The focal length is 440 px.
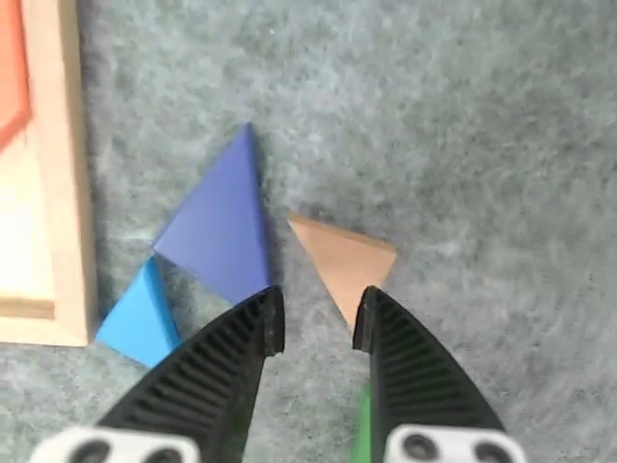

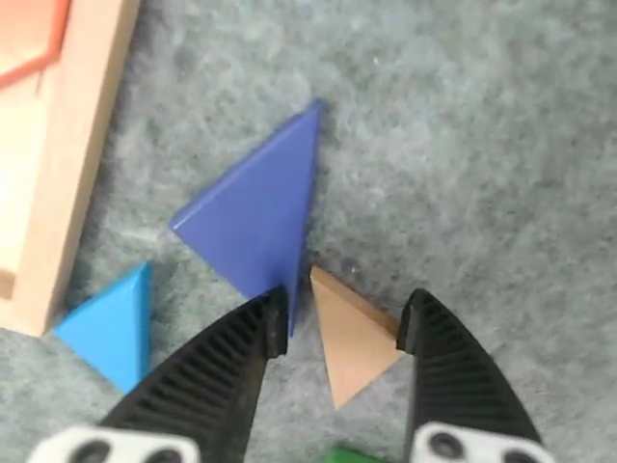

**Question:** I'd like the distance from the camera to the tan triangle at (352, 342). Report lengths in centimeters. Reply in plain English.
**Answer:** Depth: 12.5 centimetres.

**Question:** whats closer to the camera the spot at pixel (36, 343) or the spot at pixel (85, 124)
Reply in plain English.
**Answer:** The spot at pixel (85, 124), I think.

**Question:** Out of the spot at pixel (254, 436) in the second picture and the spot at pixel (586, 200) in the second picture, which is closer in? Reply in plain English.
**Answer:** The closer one is the spot at pixel (586, 200) in the second picture.

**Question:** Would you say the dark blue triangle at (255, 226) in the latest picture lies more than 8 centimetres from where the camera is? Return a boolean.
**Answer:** true

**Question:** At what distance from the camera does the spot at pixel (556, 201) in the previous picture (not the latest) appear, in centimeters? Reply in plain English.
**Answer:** The camera is 13.9 centimetres from the spot at pixel (556, 201) in the previous picture (not the latest).

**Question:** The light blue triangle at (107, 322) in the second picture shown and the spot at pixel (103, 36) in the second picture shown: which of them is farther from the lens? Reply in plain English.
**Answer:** The light blue triangle at (107, 322) in the second picture shown is further away.

